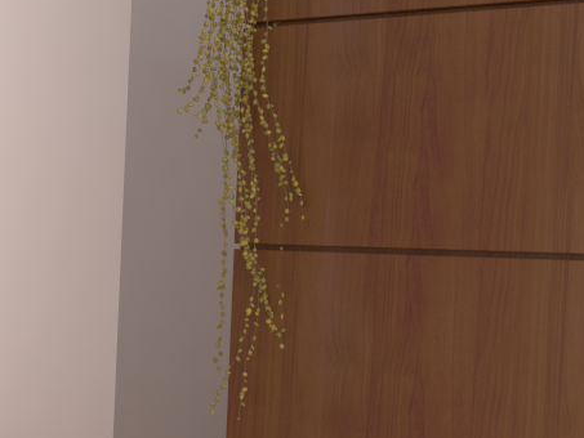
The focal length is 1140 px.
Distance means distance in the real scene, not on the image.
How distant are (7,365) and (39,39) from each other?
1.35 m

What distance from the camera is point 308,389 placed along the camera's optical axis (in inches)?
78.3

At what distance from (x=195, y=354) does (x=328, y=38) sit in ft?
10.2

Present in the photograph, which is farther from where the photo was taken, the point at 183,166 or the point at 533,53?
the point at 183,166

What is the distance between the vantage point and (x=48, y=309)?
4766mm

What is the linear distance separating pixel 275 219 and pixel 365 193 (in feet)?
0.62

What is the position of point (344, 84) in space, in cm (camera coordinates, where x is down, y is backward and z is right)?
(-23, -198, 9)

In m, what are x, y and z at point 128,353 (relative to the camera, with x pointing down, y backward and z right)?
(0.53, -4.60, -0.64)

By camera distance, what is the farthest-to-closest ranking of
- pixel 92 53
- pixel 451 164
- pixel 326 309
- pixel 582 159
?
pixel 92 53 > pixel 326 309 > pixel 451 164 > pixel 582 159

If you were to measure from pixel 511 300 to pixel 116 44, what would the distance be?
3141mm

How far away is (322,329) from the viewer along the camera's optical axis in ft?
6.50

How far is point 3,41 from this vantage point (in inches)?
197

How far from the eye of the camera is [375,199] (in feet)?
6.35

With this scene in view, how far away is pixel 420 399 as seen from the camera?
6.11 ft

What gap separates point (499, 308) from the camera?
179cm

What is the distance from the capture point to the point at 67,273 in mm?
4721

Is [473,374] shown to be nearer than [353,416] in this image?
Yes

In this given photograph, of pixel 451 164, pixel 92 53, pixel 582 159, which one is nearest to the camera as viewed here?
pixel 582 159

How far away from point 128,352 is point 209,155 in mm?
943

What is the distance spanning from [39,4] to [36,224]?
90 centimetres

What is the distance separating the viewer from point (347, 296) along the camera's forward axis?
1956 mm

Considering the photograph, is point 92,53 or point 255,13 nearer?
point 255,13

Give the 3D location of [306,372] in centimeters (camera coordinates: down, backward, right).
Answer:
(27, -200, 2)
